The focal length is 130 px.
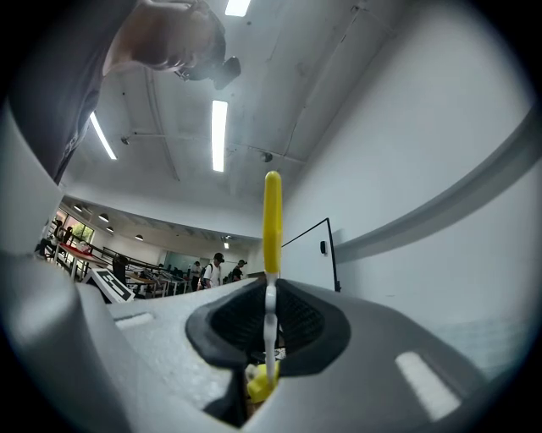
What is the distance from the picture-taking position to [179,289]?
4.307 metres

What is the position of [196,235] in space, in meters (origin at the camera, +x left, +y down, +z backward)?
(3.806, 0.951, -5.892)

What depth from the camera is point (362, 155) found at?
104.6 cm

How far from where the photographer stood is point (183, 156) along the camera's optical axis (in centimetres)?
243.4

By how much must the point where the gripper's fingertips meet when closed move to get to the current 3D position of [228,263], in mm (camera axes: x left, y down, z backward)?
(2200, 2302, -5930)

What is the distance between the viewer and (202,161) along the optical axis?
8.486 ft

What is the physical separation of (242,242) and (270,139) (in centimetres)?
512.6

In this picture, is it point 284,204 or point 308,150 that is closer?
point 308,150

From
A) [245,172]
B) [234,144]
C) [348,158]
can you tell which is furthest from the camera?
[245,172]

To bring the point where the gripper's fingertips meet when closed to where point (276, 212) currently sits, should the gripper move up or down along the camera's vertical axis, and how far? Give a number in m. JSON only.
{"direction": "up", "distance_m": 0.056}

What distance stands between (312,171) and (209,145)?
2.078 m

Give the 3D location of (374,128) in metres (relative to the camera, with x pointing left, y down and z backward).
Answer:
(-0.996, -0.863, -0.888)

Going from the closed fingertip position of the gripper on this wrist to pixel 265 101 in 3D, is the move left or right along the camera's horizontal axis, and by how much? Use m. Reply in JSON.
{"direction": "left", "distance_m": 0.091}

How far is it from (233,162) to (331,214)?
225.2 centimetres

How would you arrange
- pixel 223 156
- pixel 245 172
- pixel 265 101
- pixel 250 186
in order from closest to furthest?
pixel 265 101
pixel 223 156
pixel 245 172
pixel 250 186

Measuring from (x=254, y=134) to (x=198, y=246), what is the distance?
19.722 ft

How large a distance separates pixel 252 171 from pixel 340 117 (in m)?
2.024

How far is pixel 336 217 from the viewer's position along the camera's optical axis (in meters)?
1.322

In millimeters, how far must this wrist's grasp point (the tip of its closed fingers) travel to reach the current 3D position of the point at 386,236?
1249

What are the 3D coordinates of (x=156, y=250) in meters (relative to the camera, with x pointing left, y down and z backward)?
(6.309, 1.855, -5.425)

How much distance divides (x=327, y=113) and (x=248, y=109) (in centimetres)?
120.8

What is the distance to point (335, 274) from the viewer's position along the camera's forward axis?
0.984 metres

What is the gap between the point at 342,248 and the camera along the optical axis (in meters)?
1.330

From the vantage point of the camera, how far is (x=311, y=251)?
54.59 inches

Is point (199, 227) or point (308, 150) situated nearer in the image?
point (308, 150)

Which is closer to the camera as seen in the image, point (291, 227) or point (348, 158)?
point (348, 158)

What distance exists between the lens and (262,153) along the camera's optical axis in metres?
2.038
